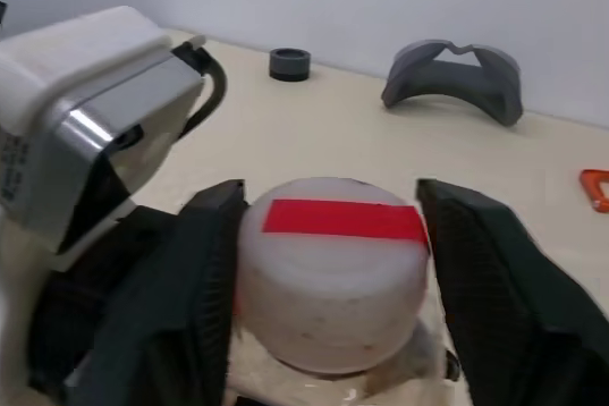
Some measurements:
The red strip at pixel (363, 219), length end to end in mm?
32 mm or so.
